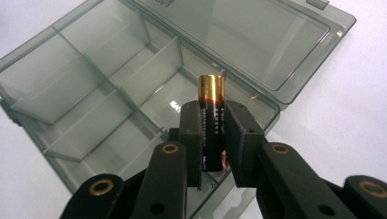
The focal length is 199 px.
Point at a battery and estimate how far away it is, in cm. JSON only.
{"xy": [211, 123], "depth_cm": 9.3}
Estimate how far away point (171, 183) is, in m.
0.05
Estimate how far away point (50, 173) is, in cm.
16.7
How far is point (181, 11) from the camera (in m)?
0.22
